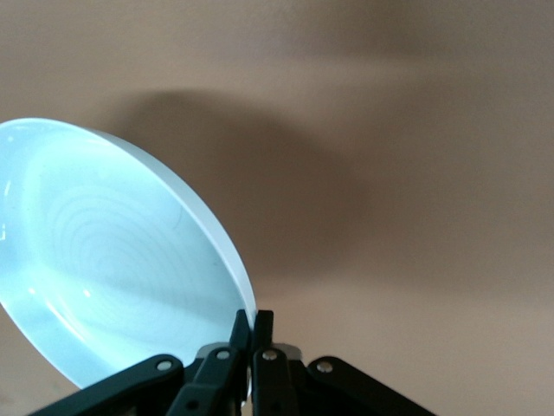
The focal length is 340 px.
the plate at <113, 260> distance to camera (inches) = 7.3
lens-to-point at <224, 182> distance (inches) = 9.9
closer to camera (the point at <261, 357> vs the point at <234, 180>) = point at <261, 357>
